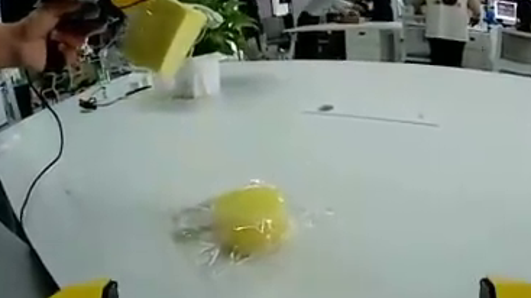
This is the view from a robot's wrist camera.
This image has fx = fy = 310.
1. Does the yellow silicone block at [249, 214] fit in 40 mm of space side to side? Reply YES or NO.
NO.
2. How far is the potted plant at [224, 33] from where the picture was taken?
830 mm.
